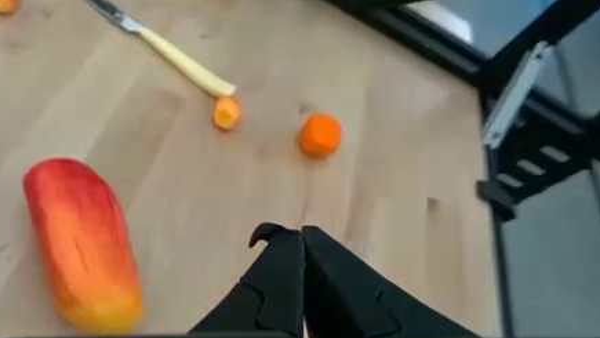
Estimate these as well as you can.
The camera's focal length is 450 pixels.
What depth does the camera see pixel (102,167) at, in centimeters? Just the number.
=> 33.9
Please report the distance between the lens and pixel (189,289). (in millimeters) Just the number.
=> 324
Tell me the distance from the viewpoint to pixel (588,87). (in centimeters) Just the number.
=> 307.4
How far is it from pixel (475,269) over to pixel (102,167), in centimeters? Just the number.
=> 38.3
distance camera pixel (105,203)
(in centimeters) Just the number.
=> 27.5
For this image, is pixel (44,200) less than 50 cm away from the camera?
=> Yes
